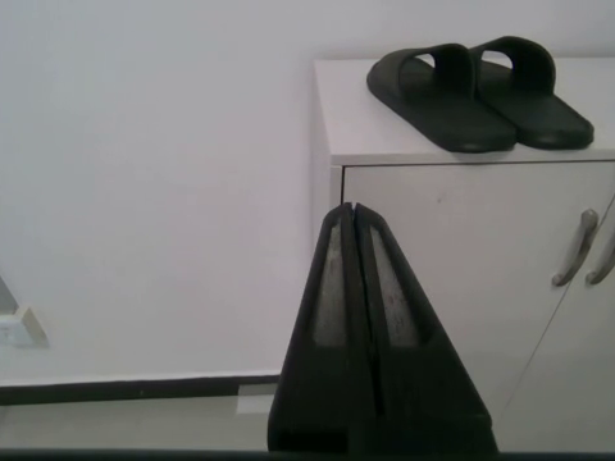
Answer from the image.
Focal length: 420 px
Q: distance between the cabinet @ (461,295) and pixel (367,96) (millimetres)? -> 185 mm
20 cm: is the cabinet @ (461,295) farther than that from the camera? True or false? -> true
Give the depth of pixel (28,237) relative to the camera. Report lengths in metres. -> 0.566 m
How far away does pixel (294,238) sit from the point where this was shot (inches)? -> 23.2 in
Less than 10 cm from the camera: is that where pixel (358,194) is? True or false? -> false
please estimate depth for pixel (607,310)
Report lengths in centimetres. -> 37.9 cm
